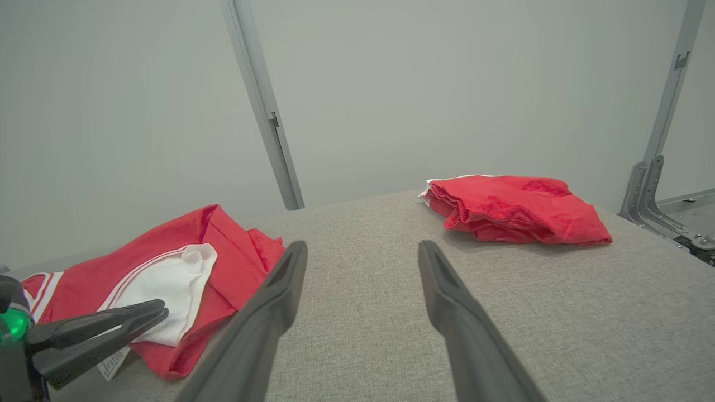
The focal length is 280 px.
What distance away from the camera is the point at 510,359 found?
0.201 feet

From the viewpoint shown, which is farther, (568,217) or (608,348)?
(568,217)

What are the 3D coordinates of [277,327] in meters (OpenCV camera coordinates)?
(-0.023, 0.029, 0.078)

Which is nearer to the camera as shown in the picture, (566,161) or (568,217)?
(568,217)

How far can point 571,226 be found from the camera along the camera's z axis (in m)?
0.263

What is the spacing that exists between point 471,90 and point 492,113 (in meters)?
0.083

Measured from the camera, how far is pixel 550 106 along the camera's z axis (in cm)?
67.6

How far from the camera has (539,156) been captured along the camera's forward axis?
735 millimetres

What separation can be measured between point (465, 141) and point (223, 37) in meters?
0.621

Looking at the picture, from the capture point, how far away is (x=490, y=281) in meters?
0.249

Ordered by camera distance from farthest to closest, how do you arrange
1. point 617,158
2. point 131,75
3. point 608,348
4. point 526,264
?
1. point 617,158
2. point 131,75
3. point 526,264
4. point 608,348

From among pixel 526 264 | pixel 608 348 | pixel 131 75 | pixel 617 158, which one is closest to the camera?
pixel 608 348

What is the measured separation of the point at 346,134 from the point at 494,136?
383 mm

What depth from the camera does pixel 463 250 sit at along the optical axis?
0.293 metres

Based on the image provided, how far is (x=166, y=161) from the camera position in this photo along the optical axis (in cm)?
71.7

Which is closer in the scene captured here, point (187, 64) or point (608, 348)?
point (608, 348)

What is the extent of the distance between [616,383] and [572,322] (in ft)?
0.156

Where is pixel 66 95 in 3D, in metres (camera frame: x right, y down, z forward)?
(-0.696, -0.307, 0.621)

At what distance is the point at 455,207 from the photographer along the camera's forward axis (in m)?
0.328

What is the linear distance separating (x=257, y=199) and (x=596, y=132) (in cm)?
93.3

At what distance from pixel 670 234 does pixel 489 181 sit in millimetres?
837

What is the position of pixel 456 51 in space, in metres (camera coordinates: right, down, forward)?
(0.223, -0.391, 0.620)

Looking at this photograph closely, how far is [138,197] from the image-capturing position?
757 mm
